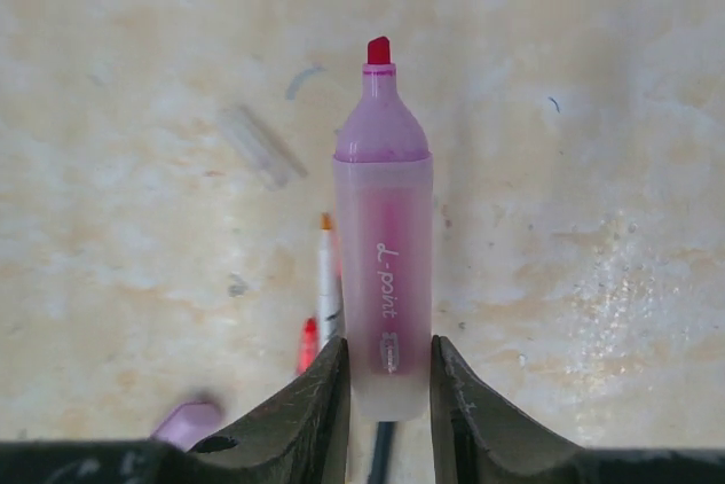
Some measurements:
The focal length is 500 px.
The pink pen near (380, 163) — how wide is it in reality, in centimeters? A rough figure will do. 2
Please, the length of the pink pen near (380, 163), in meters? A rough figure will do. 0.10
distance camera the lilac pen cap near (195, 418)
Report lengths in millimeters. 254
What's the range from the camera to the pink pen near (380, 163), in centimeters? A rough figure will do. 11
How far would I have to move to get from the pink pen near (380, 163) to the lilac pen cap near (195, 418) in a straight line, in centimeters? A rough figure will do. 20
